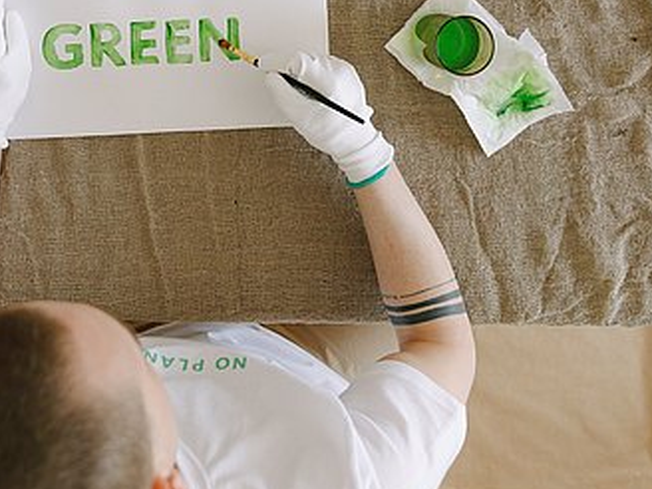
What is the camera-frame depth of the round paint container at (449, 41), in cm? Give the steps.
Edges: (415, 36), (493, 36)
Real span across the view ≈ 7.2 cm
Apparent span = 493 - 415 = 78 px
Focal length ≈ 1010 px
Distance from the camera = focal length × real span / apparent span = 1010 × 7.2 / 78 = 93.2 cm
